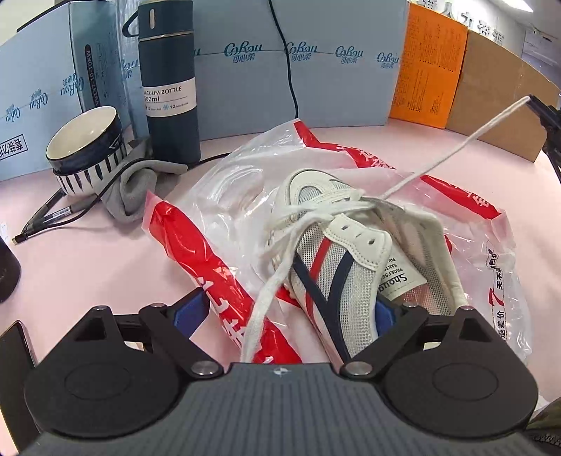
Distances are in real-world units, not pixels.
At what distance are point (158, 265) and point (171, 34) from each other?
23.7 centimetres

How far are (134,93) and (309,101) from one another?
0.908 feet

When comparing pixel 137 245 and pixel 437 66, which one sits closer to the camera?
pixel 137 245

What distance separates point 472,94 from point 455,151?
0.20m

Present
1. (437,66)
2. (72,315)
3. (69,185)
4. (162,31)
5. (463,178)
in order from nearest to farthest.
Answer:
(72,315)
(162,31)
(69,185)
(463,178)
(437,66)

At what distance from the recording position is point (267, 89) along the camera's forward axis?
0.36 m

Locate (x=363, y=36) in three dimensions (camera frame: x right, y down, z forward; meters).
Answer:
(0.137, -0.320, 0.335)

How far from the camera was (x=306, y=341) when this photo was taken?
0.16m

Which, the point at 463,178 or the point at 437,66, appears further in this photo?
the point at 437,66

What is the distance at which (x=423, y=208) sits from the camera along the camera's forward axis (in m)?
0.28

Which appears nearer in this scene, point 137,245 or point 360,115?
point 137,245

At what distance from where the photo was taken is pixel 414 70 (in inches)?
17.56

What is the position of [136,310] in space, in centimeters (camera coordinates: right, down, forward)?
(-11.6, 6.6, 18.1)

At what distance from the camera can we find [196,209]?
0.771 ft

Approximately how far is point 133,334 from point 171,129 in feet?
0.87

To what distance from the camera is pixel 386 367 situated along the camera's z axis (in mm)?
61

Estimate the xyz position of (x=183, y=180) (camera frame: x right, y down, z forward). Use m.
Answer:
(-0.122, -0.061, 0.309)

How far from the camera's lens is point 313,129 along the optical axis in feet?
1.45

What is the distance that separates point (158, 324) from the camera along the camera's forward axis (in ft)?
0.26

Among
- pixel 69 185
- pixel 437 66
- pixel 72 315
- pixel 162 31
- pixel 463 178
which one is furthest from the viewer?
pixel 437 66

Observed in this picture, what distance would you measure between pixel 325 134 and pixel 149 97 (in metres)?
0.29

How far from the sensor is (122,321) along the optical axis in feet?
0.26
